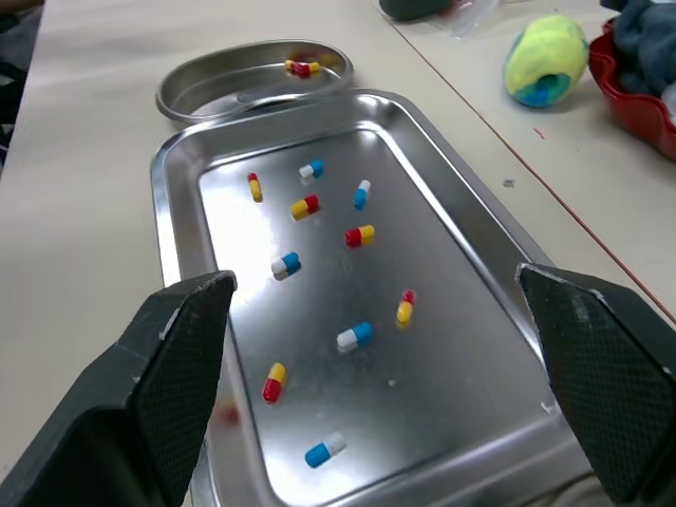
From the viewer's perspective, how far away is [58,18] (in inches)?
19.95

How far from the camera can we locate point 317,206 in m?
0.30

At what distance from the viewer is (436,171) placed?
302 millimetres

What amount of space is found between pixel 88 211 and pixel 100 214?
1.2 centimetres

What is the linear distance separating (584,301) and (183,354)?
0.07m

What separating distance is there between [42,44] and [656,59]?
605 millimetres

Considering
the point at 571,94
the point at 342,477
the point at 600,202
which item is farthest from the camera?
the point at 571,94

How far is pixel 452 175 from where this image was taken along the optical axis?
11.45 inches

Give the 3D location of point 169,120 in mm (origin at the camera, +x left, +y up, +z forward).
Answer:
(151, 119, 365)

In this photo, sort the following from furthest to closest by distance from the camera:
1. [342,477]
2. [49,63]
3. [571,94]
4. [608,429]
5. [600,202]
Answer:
[49,63], [571,94], [600,202], [342,477], [608,429]

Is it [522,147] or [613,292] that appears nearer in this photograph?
[613,292]

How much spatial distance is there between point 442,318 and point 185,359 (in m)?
0.19

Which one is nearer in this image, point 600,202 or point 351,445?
point 351,445

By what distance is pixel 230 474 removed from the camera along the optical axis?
0.18 meters

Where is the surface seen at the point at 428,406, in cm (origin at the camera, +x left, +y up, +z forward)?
(-4.5, -7.7, 21.1)

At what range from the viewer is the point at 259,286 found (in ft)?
0.84

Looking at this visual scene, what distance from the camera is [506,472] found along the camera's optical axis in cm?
17.5

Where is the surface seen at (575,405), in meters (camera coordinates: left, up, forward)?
(-0.046, -0.029, 0.079)

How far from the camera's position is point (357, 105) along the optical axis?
13.84 inches

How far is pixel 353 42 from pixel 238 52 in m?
0.13

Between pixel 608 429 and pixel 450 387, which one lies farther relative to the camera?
pixel 450 387

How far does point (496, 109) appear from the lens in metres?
0.37
